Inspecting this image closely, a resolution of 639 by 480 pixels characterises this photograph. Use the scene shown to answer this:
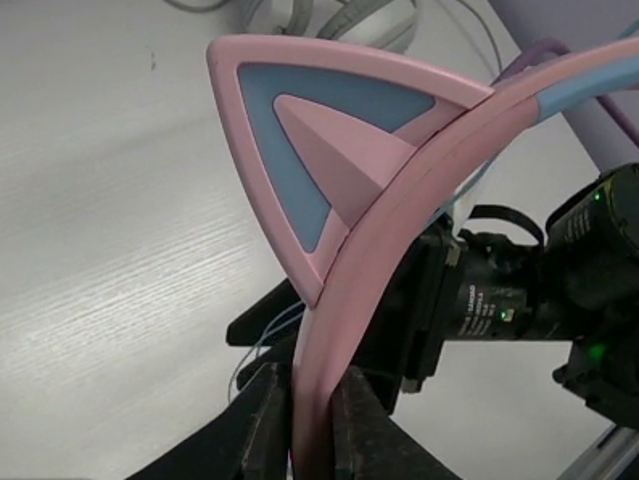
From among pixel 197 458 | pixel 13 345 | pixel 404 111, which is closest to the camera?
pixel 197 458

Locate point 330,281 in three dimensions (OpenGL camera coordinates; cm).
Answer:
(0.2, -0.8, -12.1)

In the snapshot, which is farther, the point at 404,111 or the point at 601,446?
the point at 601,446

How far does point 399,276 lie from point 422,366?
0.058 metres

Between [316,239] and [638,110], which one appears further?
[638,110]

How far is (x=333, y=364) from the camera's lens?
0.399 ft

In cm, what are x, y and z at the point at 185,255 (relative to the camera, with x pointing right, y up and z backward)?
(-10.6, -1.3, -50.5)

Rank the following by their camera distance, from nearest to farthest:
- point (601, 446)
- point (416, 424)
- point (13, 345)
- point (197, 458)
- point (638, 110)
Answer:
point (197, 458) < point (13, 345) < point (416, 424) < point (601, 446) < point (638, 110)

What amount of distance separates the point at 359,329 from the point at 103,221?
405 millimetres

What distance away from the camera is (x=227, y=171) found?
1.814 feet

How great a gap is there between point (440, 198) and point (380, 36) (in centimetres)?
49.0

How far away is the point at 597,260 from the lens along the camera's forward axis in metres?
0.295

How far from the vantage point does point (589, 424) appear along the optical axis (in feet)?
1.980

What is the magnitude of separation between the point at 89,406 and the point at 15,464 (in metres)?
0.058

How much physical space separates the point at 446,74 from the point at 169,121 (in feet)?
1.510

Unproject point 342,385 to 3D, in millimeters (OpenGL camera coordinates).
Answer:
(5, -29, -123)

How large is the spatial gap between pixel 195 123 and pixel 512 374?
37.2 cm

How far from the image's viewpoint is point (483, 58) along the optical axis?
0.759 m

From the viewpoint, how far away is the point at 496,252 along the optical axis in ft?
1.107

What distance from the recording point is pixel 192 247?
51.0 centimetres

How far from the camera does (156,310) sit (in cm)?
47.7

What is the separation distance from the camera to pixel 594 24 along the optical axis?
2.398ft

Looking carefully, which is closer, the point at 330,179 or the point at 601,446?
the point at 330,179
